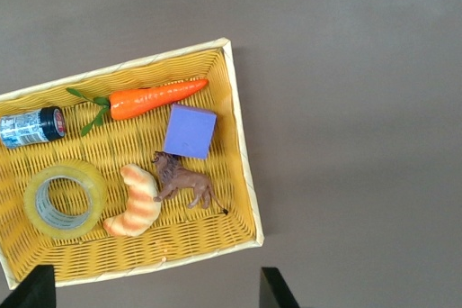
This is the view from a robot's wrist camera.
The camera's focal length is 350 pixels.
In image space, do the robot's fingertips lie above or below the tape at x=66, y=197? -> Below.
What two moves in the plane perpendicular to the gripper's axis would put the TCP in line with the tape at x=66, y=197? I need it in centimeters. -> Left: 17.2 centimeters, then down: 6.3 centimeters.
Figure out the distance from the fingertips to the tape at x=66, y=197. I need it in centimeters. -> 42.6 centimeters.
